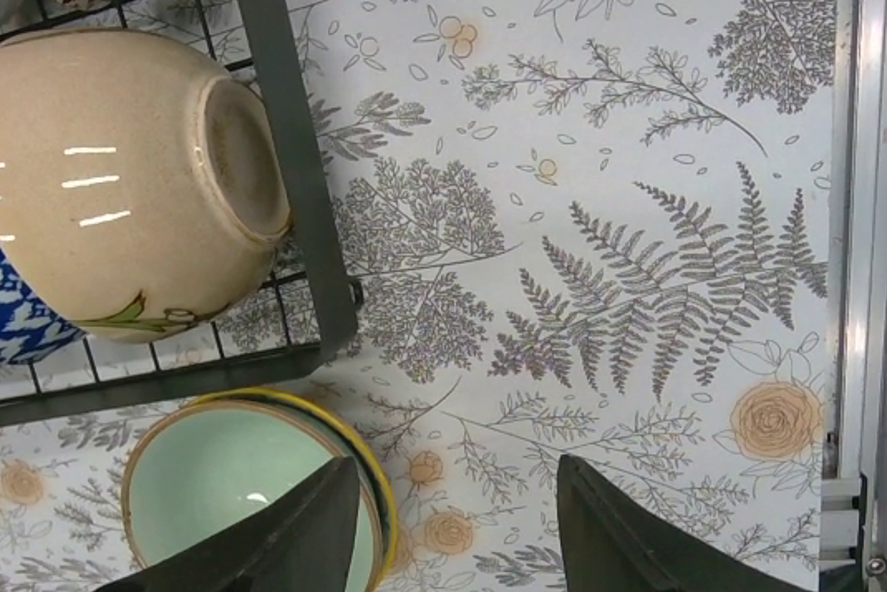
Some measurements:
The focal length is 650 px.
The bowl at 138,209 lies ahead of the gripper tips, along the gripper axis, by 93 millimetres.
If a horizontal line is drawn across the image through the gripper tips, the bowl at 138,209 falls above it.
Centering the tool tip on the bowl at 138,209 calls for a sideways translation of 101 millimetres left.
